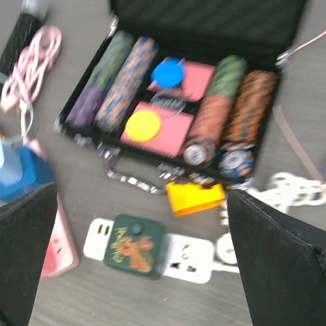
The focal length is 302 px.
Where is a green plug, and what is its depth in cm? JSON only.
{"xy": [136, 245], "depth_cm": 30.8}
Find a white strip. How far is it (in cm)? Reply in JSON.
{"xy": [185, 258], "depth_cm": 35.2}
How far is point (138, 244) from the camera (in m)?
0.31
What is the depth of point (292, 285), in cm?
8.3
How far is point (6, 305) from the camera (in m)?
0.10
